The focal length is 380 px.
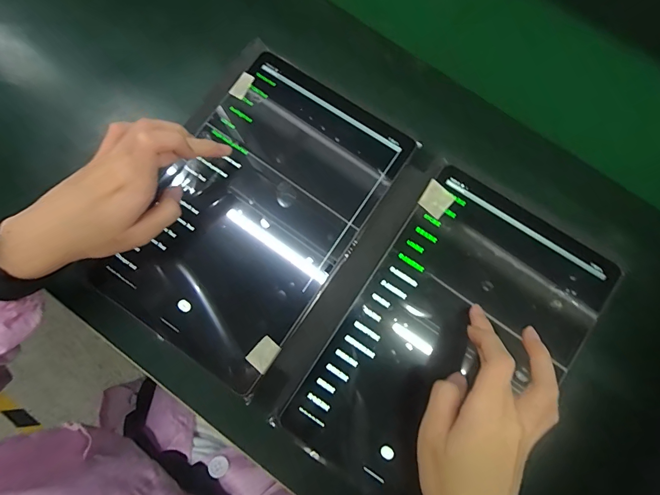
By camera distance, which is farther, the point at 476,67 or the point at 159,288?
the point at 476,67

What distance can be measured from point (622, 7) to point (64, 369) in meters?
1.337

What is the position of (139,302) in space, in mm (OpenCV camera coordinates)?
(-157, 46, 314)

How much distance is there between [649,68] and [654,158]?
0.334 feet

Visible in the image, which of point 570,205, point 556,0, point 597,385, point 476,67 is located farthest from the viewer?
point 476,67

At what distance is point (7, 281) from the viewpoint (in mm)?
264

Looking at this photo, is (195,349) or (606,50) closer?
(195,349)

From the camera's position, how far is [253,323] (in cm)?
30.8

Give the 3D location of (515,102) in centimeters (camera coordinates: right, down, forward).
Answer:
(24.7, -19.3, 50.7)

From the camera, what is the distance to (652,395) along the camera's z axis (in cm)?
33.7

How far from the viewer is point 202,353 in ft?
1.000

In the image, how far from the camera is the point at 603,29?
0.439 m

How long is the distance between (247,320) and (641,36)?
0.524 m

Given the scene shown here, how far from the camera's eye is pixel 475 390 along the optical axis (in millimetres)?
237

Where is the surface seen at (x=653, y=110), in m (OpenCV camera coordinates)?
(0.370, -0.157, 0.437)

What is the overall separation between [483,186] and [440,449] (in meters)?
0.207

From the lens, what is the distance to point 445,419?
24.1cm

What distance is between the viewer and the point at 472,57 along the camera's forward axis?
0.496 m

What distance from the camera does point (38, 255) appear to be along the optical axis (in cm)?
26.5

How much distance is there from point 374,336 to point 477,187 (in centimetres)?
15.2

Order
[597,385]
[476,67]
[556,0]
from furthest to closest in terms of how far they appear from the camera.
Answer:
[476,67]
[556,0]
[597,385]

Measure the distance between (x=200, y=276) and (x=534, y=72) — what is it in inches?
18.60

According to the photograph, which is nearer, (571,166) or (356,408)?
(356,408)
